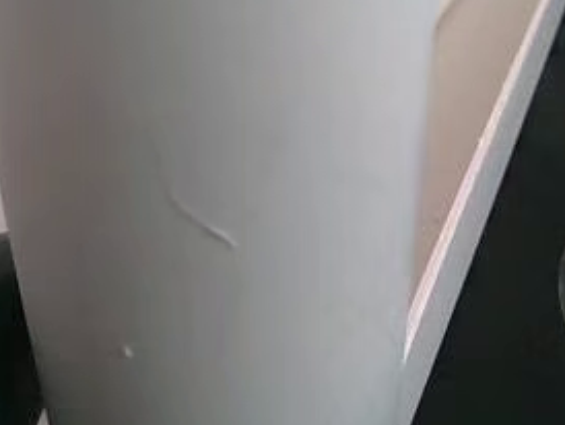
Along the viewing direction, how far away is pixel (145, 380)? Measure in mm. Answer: 65 mm.
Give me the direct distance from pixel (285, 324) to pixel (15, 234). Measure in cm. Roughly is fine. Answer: 2 cm or so.
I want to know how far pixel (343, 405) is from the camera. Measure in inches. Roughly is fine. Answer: Pixel (343, 405) sits about 3 in away.
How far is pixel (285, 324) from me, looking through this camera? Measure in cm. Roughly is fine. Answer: 6 cm.
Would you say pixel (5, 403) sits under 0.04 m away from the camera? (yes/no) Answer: No.
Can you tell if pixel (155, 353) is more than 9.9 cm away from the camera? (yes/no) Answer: No.
